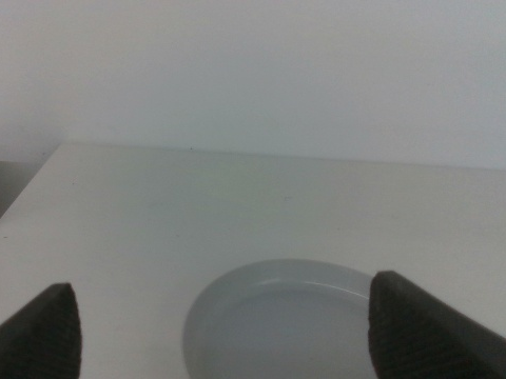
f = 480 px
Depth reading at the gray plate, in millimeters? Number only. 359
